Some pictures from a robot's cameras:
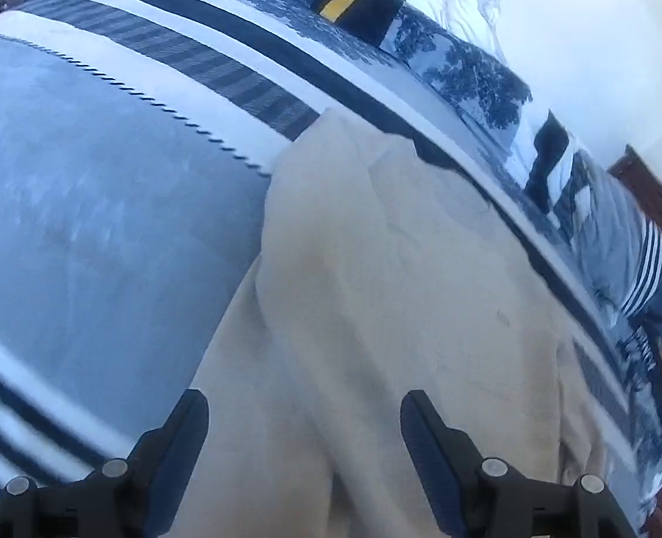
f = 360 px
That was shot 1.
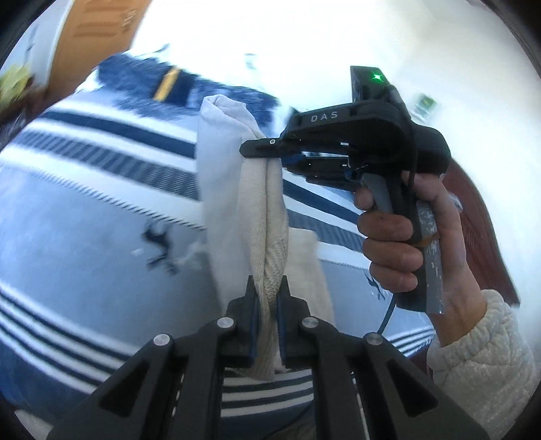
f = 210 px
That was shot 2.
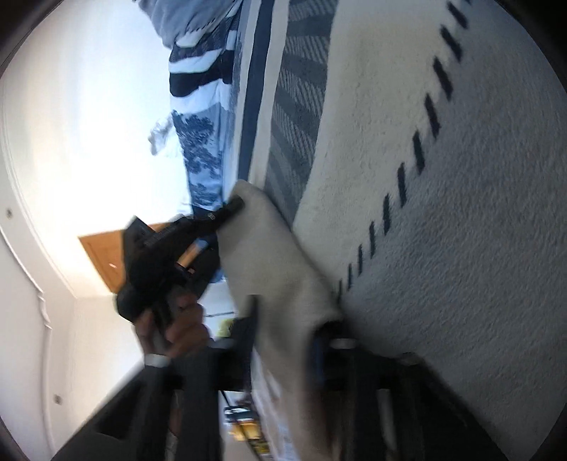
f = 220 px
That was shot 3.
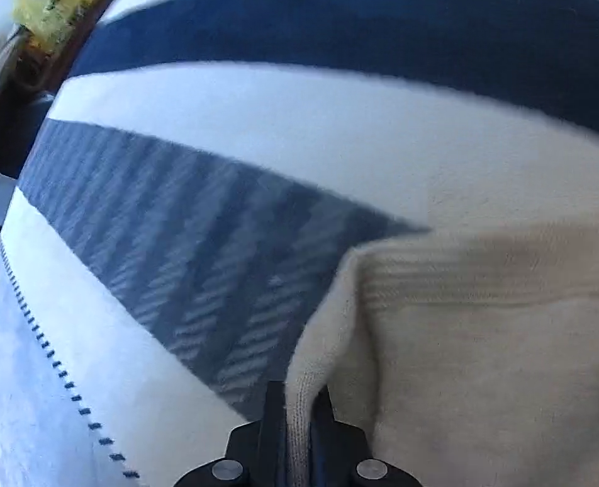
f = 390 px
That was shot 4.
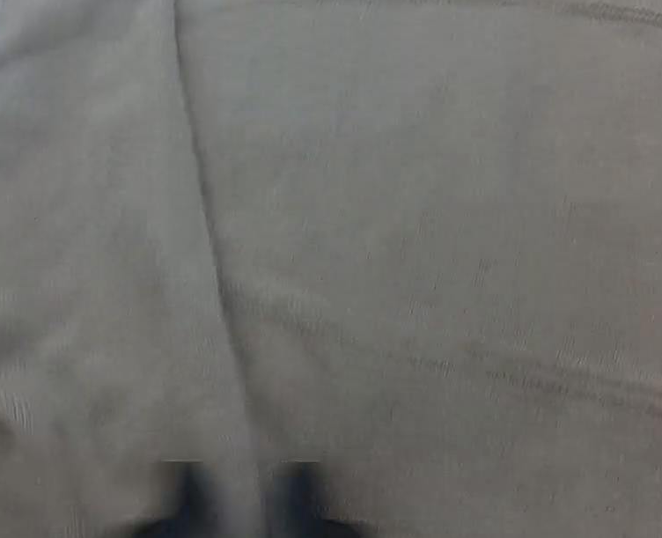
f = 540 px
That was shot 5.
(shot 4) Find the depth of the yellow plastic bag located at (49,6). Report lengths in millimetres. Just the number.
835
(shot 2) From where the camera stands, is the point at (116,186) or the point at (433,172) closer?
point at (433,172)
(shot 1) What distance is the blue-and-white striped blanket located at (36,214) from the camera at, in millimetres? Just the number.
165
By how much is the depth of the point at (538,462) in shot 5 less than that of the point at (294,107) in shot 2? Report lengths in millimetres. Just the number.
751
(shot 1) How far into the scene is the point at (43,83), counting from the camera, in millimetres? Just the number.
209
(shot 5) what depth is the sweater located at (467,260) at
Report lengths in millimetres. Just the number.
140
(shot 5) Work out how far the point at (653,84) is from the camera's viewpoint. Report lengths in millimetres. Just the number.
131
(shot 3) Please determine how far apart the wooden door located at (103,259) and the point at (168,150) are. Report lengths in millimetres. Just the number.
1802
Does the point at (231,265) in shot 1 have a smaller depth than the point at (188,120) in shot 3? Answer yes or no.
yes
